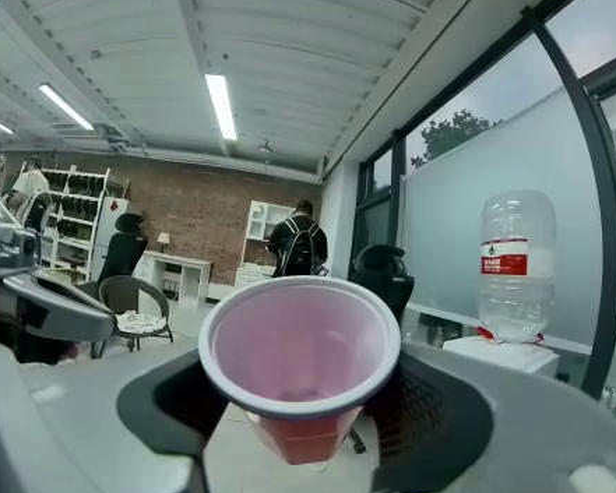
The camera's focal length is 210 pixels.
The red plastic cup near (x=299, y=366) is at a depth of 0.11m.
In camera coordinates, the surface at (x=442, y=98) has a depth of 1.41m.
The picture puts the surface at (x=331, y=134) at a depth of 2.72m.
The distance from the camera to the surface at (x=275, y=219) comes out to 3.45m.
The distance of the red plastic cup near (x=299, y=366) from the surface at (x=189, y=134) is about 3.75m.
